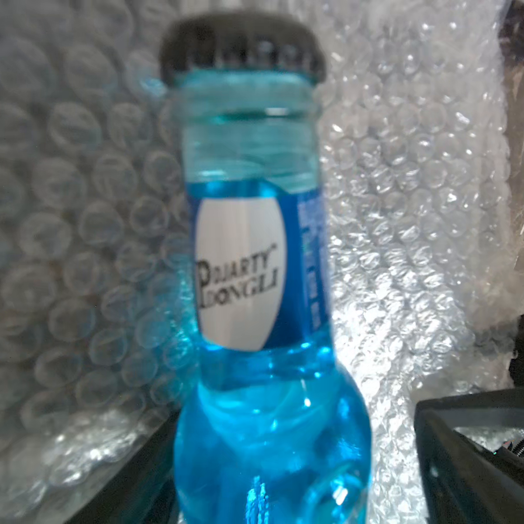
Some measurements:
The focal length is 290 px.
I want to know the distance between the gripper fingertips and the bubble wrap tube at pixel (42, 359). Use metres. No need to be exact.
About 0.07 m.
